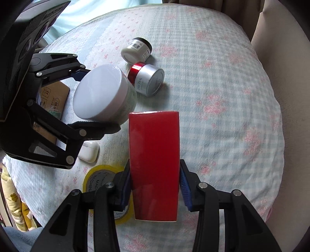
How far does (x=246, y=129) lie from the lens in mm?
170

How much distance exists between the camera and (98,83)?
0.366 feet

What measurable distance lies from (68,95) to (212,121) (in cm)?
35.8

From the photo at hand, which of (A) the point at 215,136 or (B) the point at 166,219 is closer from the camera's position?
(B) the point at 166,219

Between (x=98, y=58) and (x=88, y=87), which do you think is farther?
(x=98, y=58)

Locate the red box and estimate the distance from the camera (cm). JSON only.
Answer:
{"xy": [154, 164], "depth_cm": 9.5}

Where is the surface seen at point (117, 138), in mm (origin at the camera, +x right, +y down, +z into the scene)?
(-69, 10, 211)

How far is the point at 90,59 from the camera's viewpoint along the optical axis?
266 mm

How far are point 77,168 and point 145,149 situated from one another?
20.7cm

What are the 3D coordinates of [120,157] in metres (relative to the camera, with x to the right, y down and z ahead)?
(-0.062, 0.044, 0.204)

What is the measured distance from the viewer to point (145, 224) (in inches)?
6.39

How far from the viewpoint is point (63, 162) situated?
0.077 metres

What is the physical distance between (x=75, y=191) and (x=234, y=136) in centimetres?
22.6

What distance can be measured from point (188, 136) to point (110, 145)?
141 mm

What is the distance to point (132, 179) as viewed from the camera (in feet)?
0.312

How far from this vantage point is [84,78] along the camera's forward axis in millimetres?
118

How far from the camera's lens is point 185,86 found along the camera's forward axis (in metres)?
0.206

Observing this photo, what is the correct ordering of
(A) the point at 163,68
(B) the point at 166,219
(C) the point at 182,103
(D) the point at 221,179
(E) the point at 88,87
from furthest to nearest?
(A) the point at 163,68 > (C) the point at 182,103 > (D) the point at 221,179 > (E) the point at 88,87 > (B) the point at 166,219
